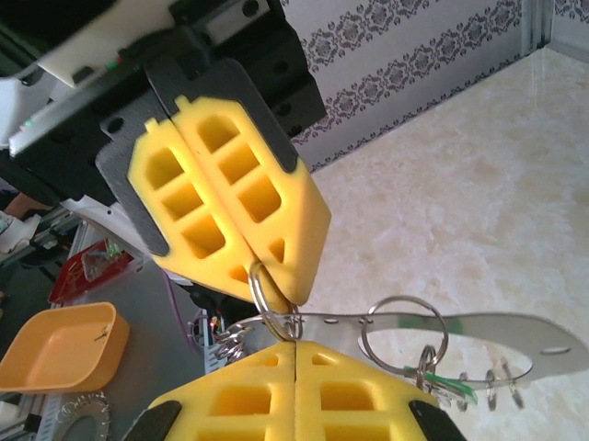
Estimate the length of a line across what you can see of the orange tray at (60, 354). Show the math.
Actual span: about 23.6 cm
Edge pixels: (7, 350), (125, 345)
Span in pixels = sqrt((125 - 7)^2 + (350 - 345)^2) = 118 px
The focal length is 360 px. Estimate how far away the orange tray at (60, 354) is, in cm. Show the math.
Depth = focal length * actual span / span in pixels = 360 * 23.6 / 118 = 72.0 cm
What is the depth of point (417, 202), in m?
0.62
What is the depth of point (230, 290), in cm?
10.1
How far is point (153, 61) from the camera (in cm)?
11.0
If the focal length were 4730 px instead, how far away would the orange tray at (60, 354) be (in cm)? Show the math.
Depth = focal length * actual span / span in pixels = 4730 * 23.6 / 118 = 946.0 cm
